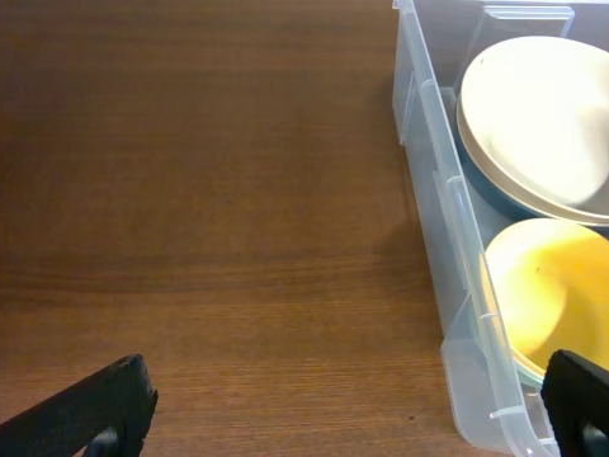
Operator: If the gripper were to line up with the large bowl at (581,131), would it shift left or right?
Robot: Right
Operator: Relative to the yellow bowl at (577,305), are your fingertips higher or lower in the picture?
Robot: Lower
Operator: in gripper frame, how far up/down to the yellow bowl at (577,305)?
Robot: Down 12.3 cm
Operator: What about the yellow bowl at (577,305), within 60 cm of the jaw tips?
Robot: Yes
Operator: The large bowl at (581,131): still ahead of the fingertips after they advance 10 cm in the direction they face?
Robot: Yes
